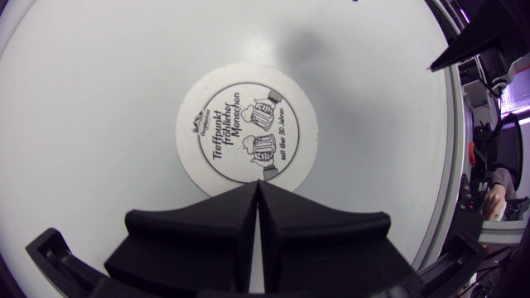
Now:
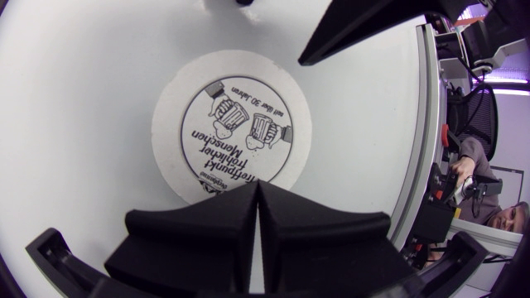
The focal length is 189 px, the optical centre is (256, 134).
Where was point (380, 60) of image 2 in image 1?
[414, 89]
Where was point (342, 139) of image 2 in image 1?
[389, 146]
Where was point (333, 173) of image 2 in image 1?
[383, 173]
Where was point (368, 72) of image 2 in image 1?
[406, 98]
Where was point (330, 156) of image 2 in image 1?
[381, 157]
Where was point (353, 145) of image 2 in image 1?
[397, 153]
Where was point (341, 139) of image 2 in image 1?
[388, 146]
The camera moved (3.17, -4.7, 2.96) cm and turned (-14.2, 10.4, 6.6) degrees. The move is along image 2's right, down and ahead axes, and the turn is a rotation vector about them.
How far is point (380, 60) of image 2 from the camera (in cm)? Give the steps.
Match in image 1: (414, 89)
Lens distortion: too large to triangulate
Depth by eye ≈ 16.4 cm
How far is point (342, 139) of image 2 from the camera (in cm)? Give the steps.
Match in image 1: (389, 146)
Lens distortion: too large to triangulate
Depth by eye ≈ 14.3 cm
